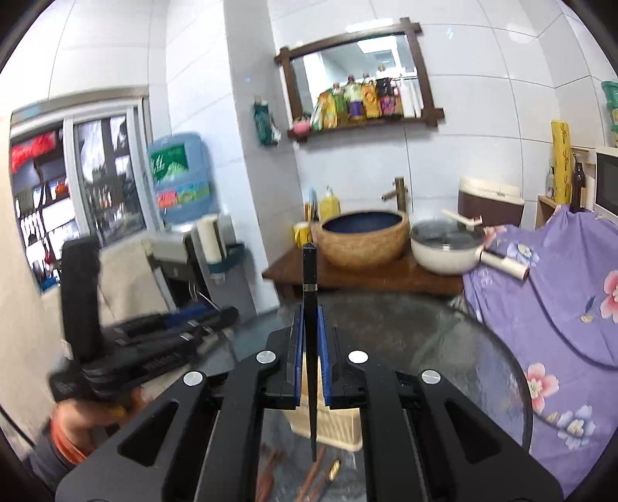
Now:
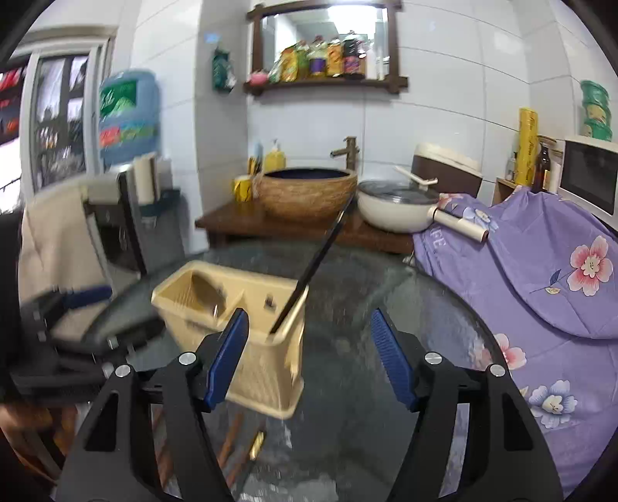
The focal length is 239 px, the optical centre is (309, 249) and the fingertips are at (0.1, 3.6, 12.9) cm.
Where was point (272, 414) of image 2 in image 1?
[345, 447]
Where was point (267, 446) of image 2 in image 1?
[342, 470]
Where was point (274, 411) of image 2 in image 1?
[346, 445]
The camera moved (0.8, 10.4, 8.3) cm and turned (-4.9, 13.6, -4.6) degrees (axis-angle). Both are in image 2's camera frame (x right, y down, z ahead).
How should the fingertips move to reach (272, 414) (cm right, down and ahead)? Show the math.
In image 1: (345, 447)
Lens distortion: too large to triangulate
Estimated depth ≈ 23.4 cm
Right of the camera ≈ -4.4 cm
Down from the camera ≈ 19.9 cm
From the fingertips = (right, down, depth) − fingertips = (-4.4, 19.9, 23.4) − (0.1, 3.6, 12.9) = (-4.5, 16.3, 10.5) cm
If I closed now, would that point be between the fingertips? no
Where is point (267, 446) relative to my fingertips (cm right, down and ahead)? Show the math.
In image 1: (342, 470)
Lens distortion: too large to triangulate
Estimated depth ≈ 19.7 cm
Right of the camera ≈ -4.7 cm
Down from the camera ≈ 22.2 cm
From the fingertips = (right, down, depth) − fingertips = (-4.7, 22.2, 19.7) − (0.1, 3.6, 12.9) = (-4.8, 18.6, 6.8) cm
If I closed now, would that point be between the fingertips? no
